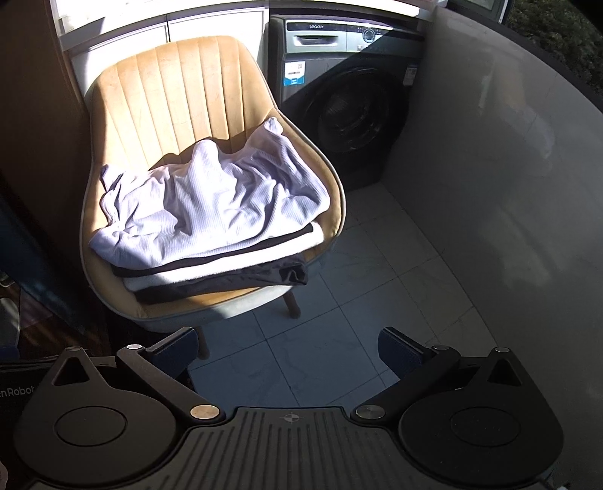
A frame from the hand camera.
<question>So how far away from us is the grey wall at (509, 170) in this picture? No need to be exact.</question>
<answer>0.66 m</answer>
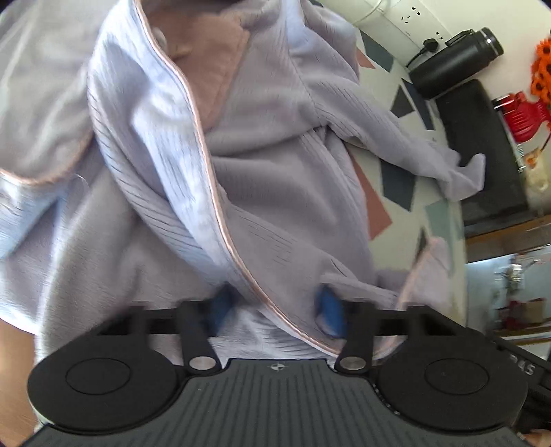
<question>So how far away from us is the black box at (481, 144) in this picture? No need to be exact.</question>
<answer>0.41 m</answer>
